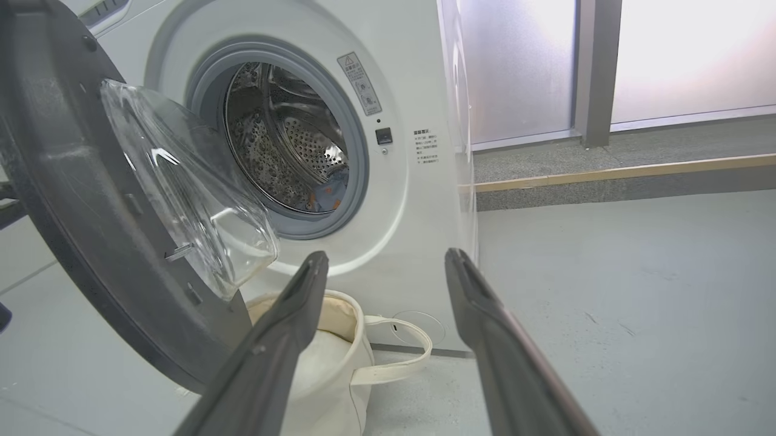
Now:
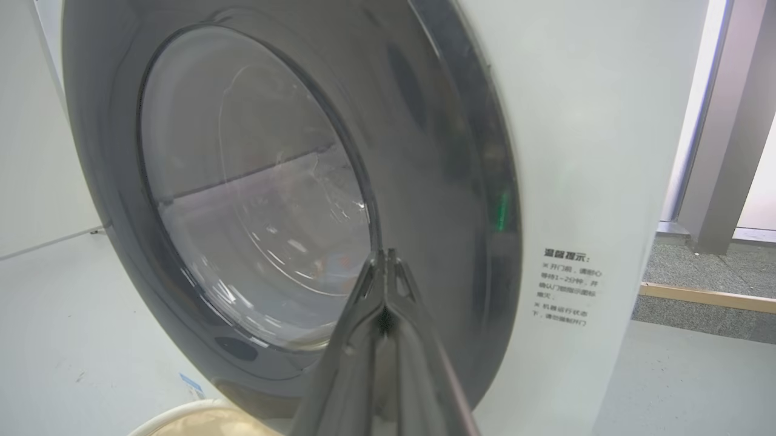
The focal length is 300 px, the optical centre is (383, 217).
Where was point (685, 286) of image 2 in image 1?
[574, 172]
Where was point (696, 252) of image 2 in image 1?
[587, 147]
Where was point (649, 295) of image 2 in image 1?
[550, 184]
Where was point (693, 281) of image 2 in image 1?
[581, 167]
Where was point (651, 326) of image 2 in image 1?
[557, 207]
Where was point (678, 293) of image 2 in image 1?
[570, 178]
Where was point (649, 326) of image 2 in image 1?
[556, 207]
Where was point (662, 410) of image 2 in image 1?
[561, 252]
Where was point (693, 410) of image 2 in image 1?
[581, 248]
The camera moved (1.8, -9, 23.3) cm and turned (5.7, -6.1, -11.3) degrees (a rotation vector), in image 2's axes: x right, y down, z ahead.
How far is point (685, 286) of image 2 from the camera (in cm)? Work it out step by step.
In image 1: (574, 172)
Lens distortion: too large to triangulate
Estimated depth ≈ 71.5 cm
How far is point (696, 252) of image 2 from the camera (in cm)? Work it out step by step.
In image 1: (587, 147)
Lens distortion: too large to triangulate
Estimated depth ≈ 82.6 cm
